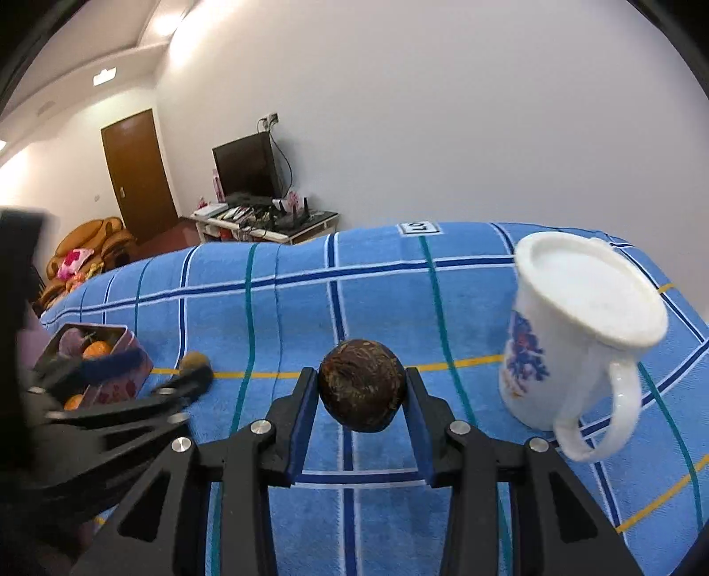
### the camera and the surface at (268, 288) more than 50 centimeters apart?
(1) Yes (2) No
(2) No

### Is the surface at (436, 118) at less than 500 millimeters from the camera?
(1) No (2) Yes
(1) No

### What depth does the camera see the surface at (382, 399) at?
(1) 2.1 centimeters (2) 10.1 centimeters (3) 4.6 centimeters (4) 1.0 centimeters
(2) 10.1 centimeters

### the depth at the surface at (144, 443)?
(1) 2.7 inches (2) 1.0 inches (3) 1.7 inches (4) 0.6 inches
(1) 2.7 inches

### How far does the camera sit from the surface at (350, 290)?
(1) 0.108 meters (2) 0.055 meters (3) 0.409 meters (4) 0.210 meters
(4) 0.210 meters

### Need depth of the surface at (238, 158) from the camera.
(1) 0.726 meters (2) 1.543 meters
(2) 1.543 meters

